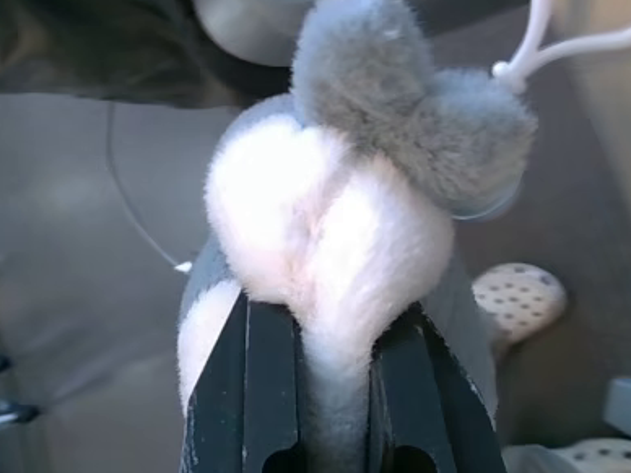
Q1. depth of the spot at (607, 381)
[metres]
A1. 0.977

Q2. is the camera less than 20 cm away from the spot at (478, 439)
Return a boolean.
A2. true

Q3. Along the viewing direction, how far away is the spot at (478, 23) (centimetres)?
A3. 35.9

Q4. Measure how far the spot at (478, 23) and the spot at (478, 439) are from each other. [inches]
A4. 12.5

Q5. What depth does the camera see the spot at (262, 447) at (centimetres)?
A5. 7.7

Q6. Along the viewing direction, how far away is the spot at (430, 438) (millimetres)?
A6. 81

